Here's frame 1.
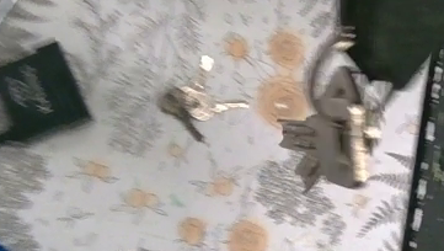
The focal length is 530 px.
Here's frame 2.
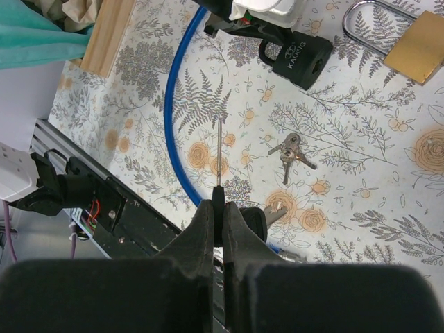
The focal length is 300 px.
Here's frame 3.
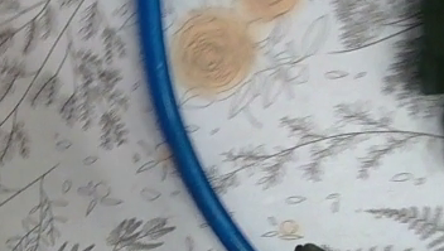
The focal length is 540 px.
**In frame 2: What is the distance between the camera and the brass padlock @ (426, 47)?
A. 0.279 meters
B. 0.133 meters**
A. 0.279 meters

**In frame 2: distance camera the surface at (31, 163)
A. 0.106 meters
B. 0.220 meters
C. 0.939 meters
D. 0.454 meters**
D. 0.454 meters

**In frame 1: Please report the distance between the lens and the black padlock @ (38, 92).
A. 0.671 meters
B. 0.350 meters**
B. 0.350 meters

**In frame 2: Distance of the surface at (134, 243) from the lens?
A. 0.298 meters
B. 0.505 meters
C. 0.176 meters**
B. 0.505 meters

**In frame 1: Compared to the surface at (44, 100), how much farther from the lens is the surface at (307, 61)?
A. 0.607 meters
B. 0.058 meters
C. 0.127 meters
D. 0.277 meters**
B. 0.058 meters

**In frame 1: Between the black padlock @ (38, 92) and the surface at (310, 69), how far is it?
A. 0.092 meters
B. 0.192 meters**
B. 0.192 meters

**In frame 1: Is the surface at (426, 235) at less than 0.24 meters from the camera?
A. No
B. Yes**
A. No

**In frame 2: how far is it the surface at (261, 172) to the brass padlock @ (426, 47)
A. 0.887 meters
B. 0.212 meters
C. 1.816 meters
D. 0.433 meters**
B. 0.212 meters

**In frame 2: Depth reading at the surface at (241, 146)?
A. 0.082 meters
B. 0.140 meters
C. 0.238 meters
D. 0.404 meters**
D. 0.404 meters

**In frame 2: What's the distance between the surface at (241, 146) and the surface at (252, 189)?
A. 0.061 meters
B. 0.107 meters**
A. 0.061 meters

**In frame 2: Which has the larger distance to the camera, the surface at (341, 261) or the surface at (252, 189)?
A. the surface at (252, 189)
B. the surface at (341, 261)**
A. the surface at (252, 189)

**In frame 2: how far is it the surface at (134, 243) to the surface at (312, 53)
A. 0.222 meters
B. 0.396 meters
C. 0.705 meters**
B. 0.396 meters

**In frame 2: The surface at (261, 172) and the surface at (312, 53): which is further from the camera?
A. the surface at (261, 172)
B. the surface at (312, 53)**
A. the surface at (261, 172)

